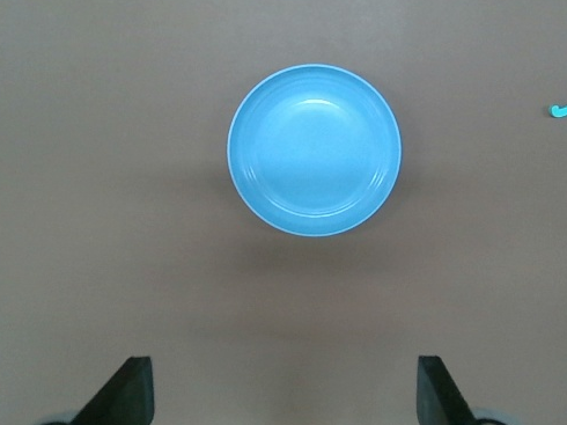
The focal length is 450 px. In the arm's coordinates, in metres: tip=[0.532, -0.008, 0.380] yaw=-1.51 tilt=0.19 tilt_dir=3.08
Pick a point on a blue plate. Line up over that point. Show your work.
Blue plate: at (315, 141)
Where the gripper would land: (312, 159)
Error right in the picture ≈ 0.003 m
Error up in the picture ≈ 0.021 m
Picture right, in the arm's axes = (cos(yaw), sin(yaw)) = (cos(-1.51), sin(-1.51)) = (0.061, -0.998)
Picture up, in the arm's axes = (-sin(yaw), cos(yaw)) = (0.998, 0.061)
Move = error right × picture right + error up × picture up = 0.003 × (0.061, -0.998) + 0.021 × (0.998, 0.061) = (0.021, -0.002) m
Goal = tip + move = (0.532, -0.008) + (0.021, -0.002) = (0.553, -0.010) m
Distance to move = √(0.021² + (-0.002)²) = 0.021 m
Lined up to begin with (within 0.02 m)? 0.021 ≥ 0.02, so no
